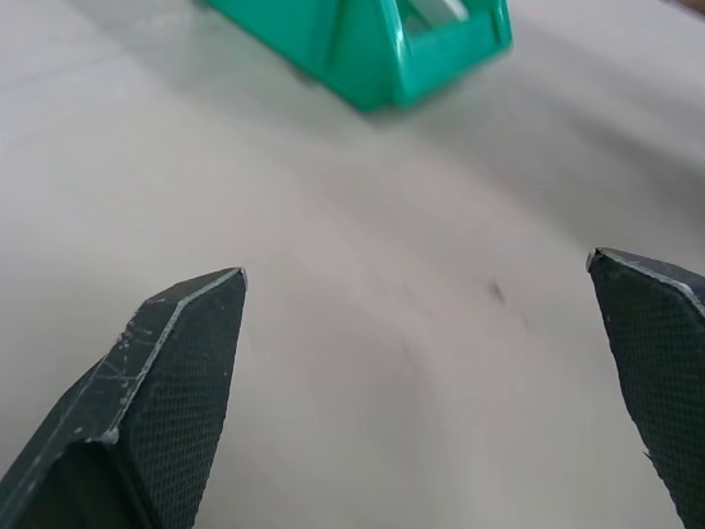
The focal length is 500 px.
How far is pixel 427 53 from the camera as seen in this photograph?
0.785 feet

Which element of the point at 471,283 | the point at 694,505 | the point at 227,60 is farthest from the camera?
the point at 227,60

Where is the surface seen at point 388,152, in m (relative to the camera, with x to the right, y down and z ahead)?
(0.018, -0.054, 0.241)

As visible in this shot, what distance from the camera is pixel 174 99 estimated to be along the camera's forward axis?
0.23m

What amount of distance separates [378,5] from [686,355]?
0.19 meters

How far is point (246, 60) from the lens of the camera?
0.874 ft

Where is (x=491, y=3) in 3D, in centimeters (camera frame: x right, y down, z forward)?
(8.0, -15.0, 27.9)

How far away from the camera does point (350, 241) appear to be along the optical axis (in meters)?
0.19

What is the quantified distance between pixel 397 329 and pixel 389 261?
3.1cm

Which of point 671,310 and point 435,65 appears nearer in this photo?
point 671,310

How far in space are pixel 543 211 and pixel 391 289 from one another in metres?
0.10

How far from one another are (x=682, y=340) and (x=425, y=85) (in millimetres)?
203

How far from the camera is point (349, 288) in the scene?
176 millimetres

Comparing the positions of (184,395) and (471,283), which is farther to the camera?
(471,283)

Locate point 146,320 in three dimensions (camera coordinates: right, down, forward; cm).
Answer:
(-2.9, 0.8, 7.2)

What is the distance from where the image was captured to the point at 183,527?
7.1 cm

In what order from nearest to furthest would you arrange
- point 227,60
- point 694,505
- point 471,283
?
point 694,505 < point 471,283 < point 227,60

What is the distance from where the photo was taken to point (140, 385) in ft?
0.20

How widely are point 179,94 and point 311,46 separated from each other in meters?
0.07

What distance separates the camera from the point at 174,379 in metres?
0.07

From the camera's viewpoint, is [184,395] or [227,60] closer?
[184,395]

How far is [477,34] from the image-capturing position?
0.28 metres

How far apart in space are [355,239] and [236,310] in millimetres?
102
